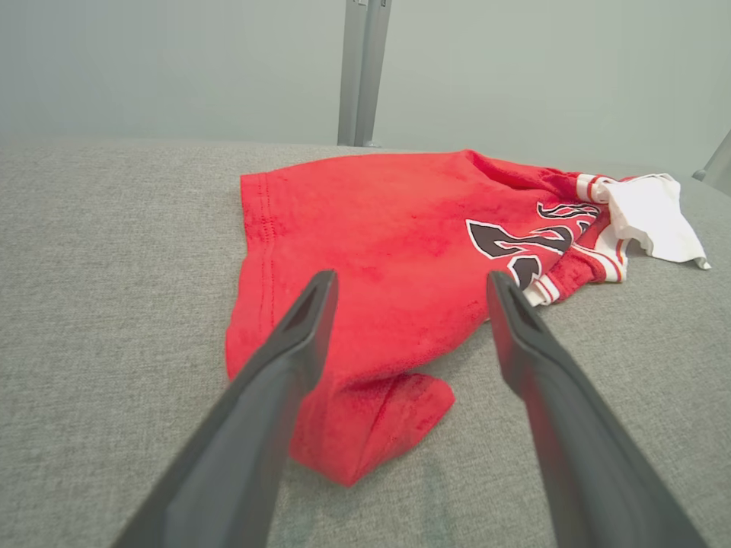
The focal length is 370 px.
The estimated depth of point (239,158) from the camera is 31.5 centimetres.
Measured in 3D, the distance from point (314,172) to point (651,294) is 25.8 centimetres.
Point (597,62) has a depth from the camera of 66.3 centimetres.
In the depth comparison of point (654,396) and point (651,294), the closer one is point (654,396).
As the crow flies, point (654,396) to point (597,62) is 73.2 centimetres.
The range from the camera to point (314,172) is 27.8 centimetres.
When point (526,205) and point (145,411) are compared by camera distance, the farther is point (526,205).
